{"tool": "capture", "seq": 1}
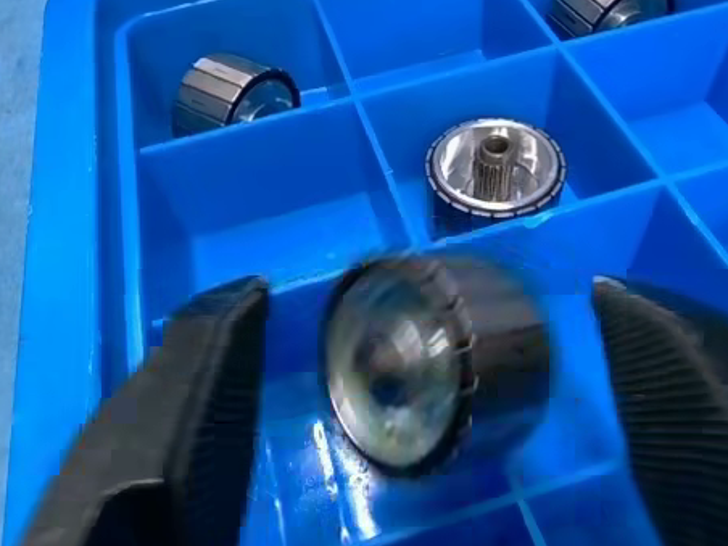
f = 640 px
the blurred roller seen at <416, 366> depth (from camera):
9 centimetres.
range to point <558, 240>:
13 centimetres.
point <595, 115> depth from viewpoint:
15 centimetres.
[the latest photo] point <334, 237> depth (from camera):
16 centimetres.
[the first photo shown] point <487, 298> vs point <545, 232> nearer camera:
Point <487, 298>.
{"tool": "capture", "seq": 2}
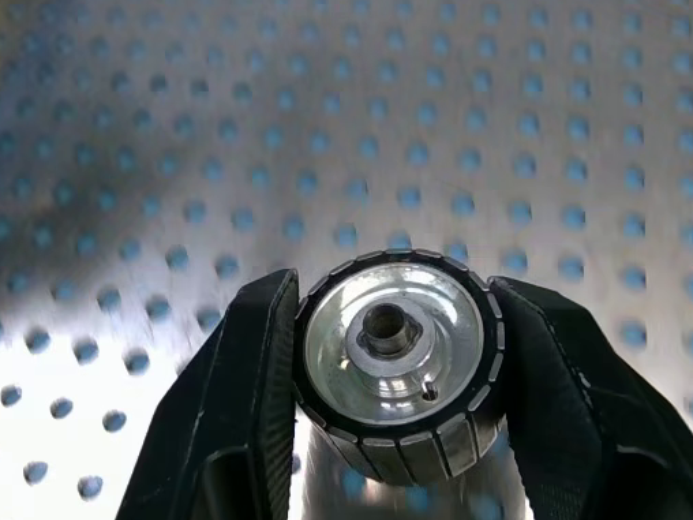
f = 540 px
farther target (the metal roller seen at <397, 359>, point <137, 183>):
Point <137, 183>.
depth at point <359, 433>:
8 centimetres.
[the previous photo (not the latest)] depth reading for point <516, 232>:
13 centimetres.
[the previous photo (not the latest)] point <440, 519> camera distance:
10 centimetres.
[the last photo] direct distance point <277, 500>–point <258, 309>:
3 centimetres.
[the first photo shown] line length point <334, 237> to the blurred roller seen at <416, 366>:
8 centimetres.
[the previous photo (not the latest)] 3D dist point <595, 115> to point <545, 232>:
4 centimetres.
